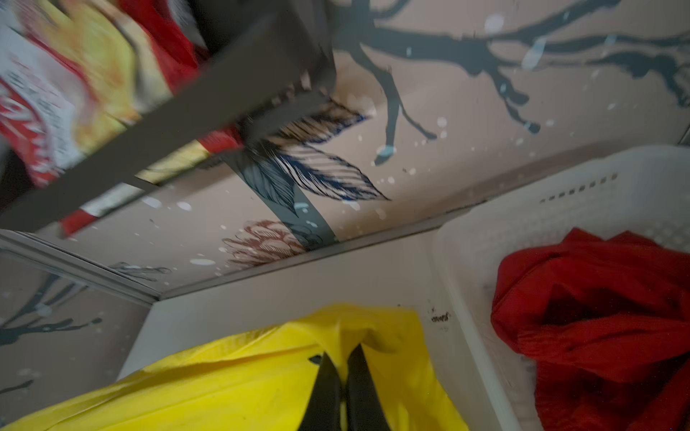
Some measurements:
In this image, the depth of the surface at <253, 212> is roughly 19.5 inches.
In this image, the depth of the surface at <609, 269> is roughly 8.3 inches.
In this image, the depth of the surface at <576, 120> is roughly 13.2 inches.
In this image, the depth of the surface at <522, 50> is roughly 11.0 inches.
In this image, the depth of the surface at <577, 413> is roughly 8.1 inches.
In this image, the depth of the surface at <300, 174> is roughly 16.7 inches.
